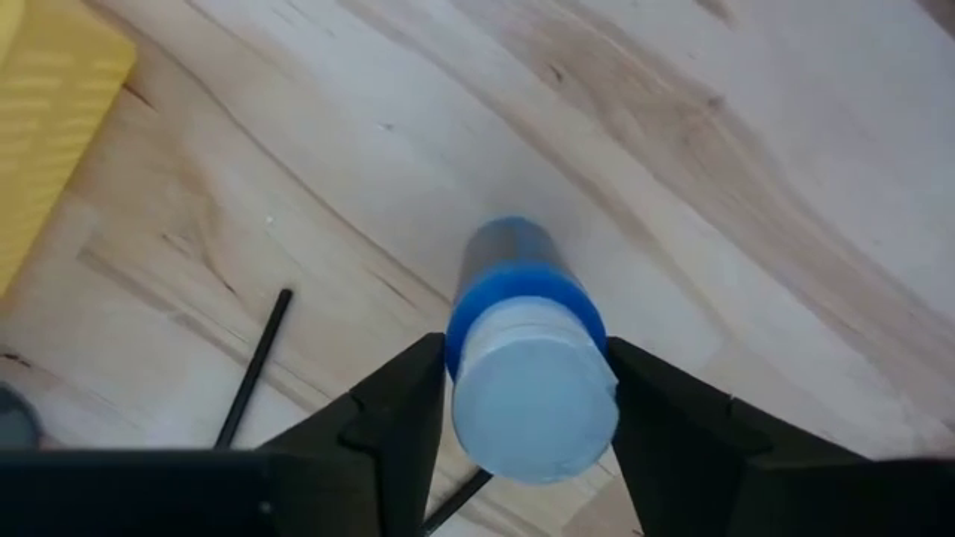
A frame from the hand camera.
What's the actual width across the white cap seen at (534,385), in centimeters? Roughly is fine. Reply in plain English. In reality, the white cap seen at (534,385) is 3 centimeters wide.
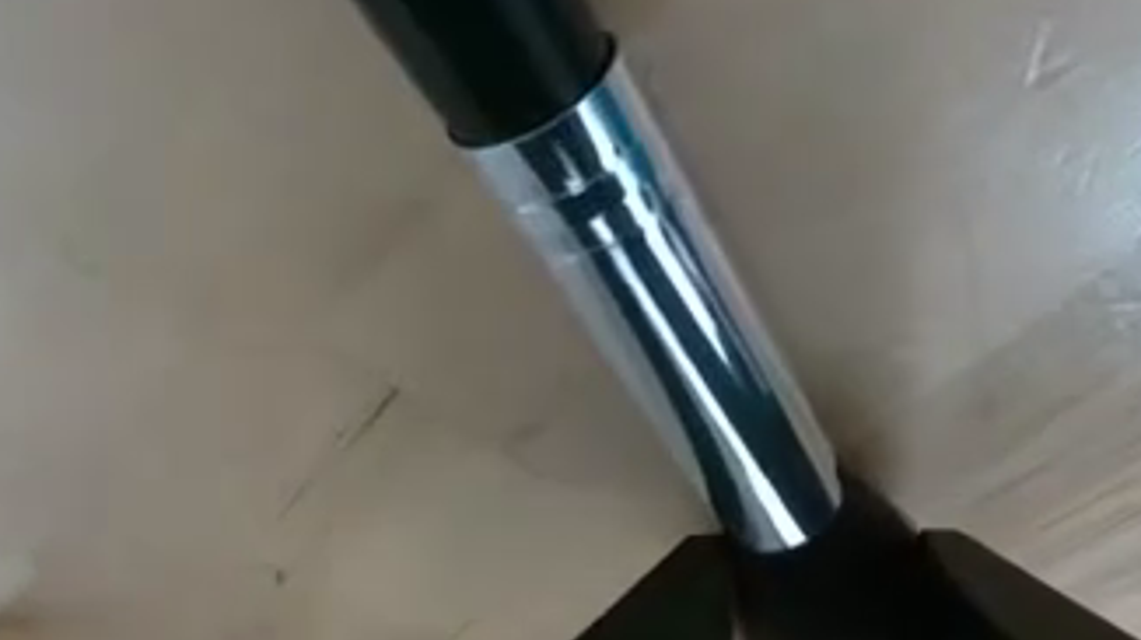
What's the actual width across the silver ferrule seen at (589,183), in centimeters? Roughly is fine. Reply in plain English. In reality, the silver ferrule seen at (589,183) is 1 centimeter wide.
